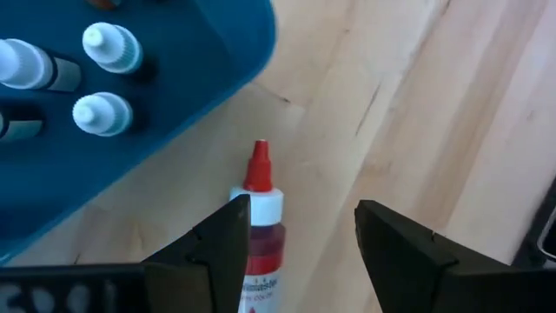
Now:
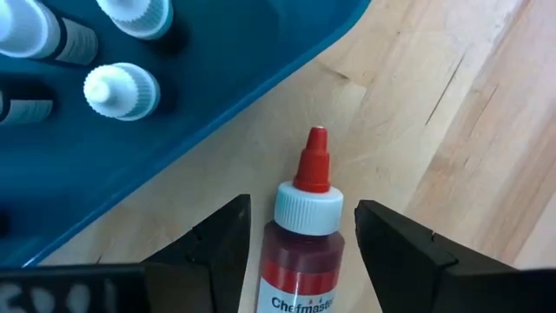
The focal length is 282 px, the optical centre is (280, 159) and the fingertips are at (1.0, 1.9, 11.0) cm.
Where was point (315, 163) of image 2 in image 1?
[260, 169]
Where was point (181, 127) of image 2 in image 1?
[150, 141]
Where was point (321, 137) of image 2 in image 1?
[263, 148]
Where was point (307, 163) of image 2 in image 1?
[253, 169]
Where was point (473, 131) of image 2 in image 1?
[394, 141]
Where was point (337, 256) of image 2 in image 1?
[280, 243]
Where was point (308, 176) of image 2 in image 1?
[254, 179]
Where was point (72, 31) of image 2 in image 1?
[62, 67]
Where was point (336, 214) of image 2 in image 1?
[278, 208]
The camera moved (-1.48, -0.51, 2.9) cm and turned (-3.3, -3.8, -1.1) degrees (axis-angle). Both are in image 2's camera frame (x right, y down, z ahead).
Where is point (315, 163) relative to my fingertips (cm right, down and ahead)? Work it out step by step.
Match in image 1: (260, 169)
Lens distortion: small
Corrected for the turn = (260, 169) rotated by (3.3, 3.8, 1.1) degrees = (279, 153)
Disparity in x = 279 − 315 = -36 px
Pixels from centre = 279 − 280 = -1 px
Depth = (focal length × move right − pixels from centre × move ahead) / disparity = (282 × (-1.48) − (-1) × 2.9) / (-36) = (-417.36 − (-2.9)) / (-36) = -414.46 / (-36) = 11.5 cm
Right of the camera = (x − centre x) × depth / focal length = (315 − 280) × 11.5 / 282 = 1.4 cm
Down from the camera = (y − centre y) × depth / focal length = (163 − 159) × 11.5 / 282 = 0.2 cm
From the fingertips = (right, down, depth) − fingertips = (1.4, 0.2, 11.5) − (1.0, 1.9, 11.0) = (0.4, -1.7, 0.5) cm
Would closing now pinch that exact spot? maybe
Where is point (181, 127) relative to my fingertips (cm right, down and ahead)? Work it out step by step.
Match in image 1: (150, 141)
Lens distortion: small
Corrected for the turn = (150, 141) rotated by (3.3, 3.8, 1.1) degrees = (172, 123)
Disparity in x = 172 − 181 = -9 px, too small to triangulate
Depth ≈ 12.2 cm
Right of the camera = (x − centre x) × depth / focal length = (181 − 280) × 12.2 / 282 = -4.3 cm
Down from the camera = (y − centre y) × depth / focal length = (127 − 159) × 12.2 / 282 = -1.4 cm
From the fingertips = (right, down, depth) − fingertips = (-4.3, -1.4, 12.2) − (1.0, 1.9, 11.0) = (-5.3, -3.3, 1.2) cm
Would closing now pinch that exact spot? no
